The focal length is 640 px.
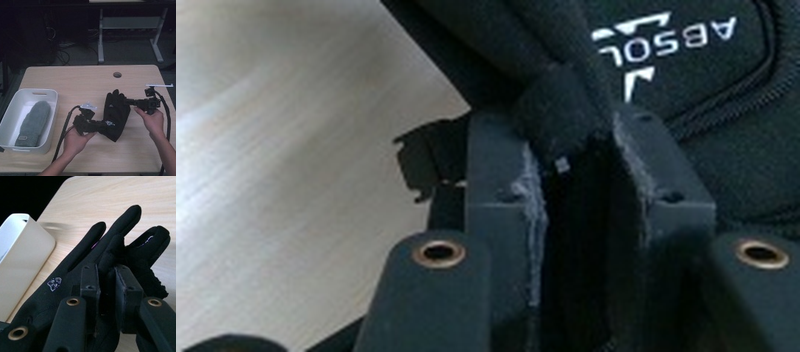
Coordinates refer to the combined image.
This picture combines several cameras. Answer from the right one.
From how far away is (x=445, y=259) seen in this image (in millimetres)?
72

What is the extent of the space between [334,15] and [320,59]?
0.02 metres

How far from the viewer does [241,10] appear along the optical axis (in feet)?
0.64

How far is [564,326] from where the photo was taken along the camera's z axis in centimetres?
9.4

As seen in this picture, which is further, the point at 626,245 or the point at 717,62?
the point at 717,62

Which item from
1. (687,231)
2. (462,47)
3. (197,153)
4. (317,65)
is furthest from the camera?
(317,65)

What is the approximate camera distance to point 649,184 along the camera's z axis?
0.265 ft

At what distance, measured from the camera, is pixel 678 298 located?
0.264 ft

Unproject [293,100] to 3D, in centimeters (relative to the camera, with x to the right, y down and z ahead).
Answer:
(-5.8, -2.3, 19.0)

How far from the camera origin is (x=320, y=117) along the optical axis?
191mm

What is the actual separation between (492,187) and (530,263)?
1.1cm

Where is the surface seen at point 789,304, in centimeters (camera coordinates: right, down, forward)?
(3.1, 1.3, 6.5)

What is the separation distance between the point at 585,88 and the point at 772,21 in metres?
0.06

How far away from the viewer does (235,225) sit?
173 millimetres

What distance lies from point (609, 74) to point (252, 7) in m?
0.13

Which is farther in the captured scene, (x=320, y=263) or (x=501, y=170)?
(x=320, y=263)

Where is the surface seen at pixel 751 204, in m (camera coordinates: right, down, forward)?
(0.052, 0.006, 0.125)

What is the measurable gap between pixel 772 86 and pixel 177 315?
0.486 feet

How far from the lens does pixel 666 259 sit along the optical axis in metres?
0.08

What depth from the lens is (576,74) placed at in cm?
9.5

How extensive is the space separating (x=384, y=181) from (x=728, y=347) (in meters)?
0.14

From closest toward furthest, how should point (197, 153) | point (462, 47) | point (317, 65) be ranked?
point (462, 47)
point (197, 153)
point (317, 65)

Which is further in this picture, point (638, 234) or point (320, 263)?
point (320, 263)
